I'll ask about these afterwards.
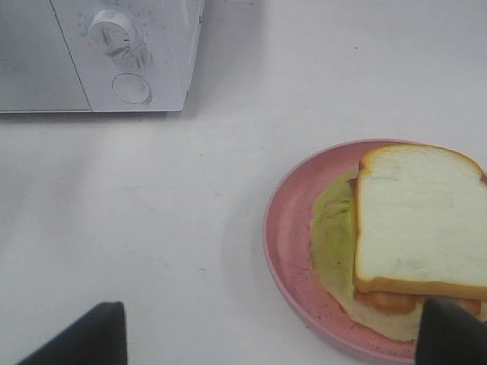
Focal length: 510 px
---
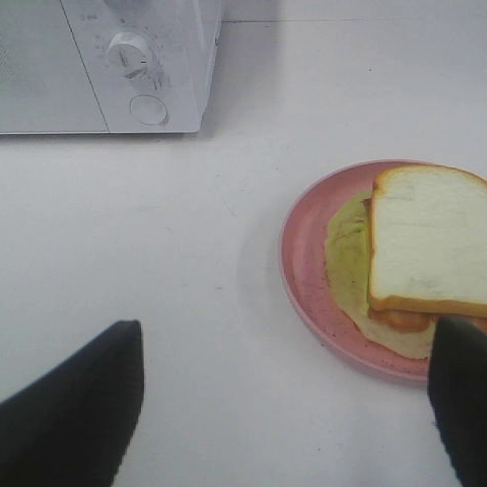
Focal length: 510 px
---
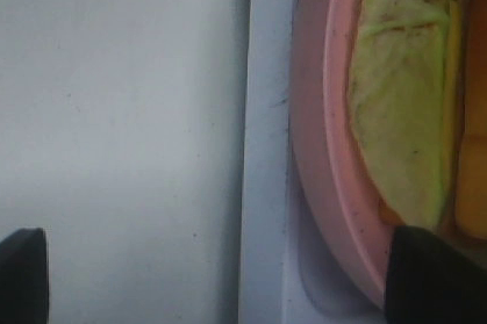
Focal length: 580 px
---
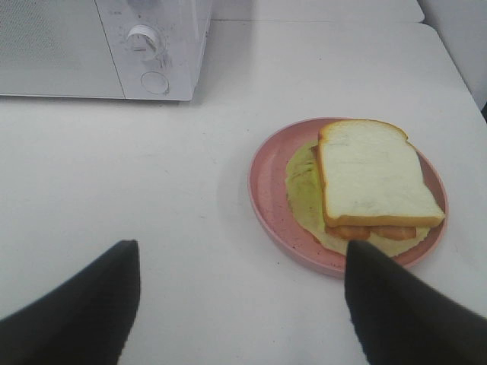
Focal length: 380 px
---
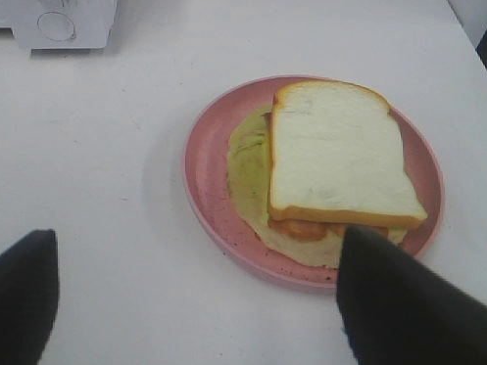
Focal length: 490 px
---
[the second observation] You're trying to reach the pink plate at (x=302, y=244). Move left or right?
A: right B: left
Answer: A
